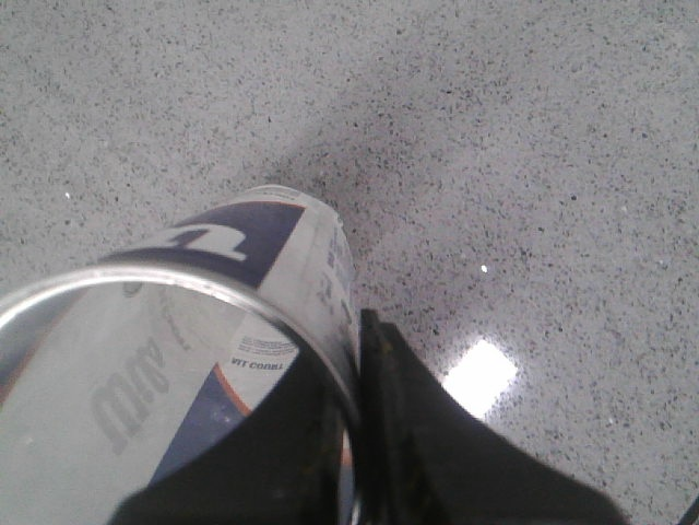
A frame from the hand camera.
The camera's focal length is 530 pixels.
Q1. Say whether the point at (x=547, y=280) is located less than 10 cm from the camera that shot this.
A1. no

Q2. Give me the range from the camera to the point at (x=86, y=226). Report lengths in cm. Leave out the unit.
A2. 32.4

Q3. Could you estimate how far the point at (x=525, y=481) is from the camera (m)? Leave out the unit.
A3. 0.062

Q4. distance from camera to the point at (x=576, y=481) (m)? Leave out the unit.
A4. 0.063

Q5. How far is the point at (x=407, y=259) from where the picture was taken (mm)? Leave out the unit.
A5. 311

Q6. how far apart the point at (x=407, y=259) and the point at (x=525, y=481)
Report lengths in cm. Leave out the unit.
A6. 24.9

